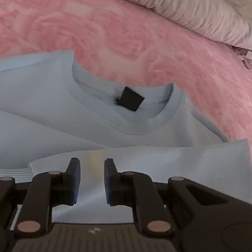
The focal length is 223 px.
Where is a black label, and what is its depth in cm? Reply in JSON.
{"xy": [130, 98], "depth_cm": 28.0}
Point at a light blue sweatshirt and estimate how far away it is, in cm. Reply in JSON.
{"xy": [39, 128], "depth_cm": 20.2}
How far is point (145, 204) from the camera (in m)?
0.075
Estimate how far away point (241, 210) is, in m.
0.060
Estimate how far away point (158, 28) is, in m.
0.444
